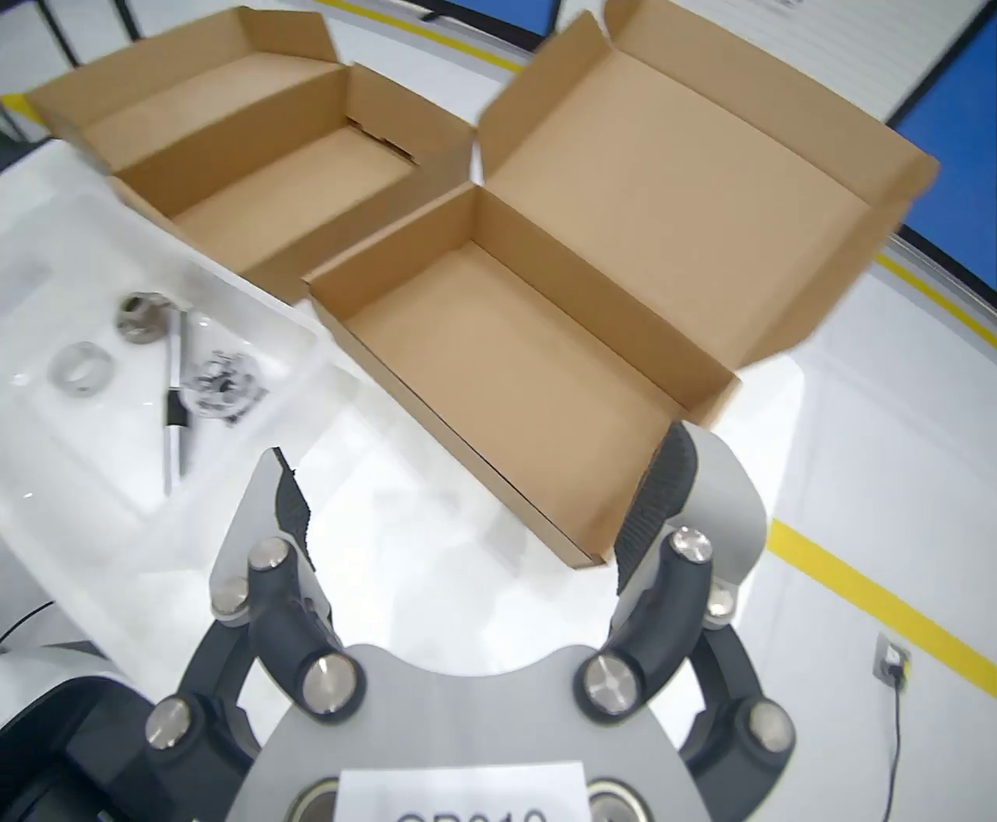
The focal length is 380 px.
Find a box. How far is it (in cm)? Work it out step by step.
Pixel: (676, 206)
Opposite edges: (481, 117), (750, 362)
Span in the image = √((750 − 481)² + (362 − 117)²) = 364 px
Physical span ≈ 33.2 cm
Distance = focal length × physical span / span in the image = 380 × 33.2 / 364 = 34.7 cm
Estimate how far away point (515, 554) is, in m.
0.296
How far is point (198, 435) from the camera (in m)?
0.306
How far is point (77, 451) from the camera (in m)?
0.286
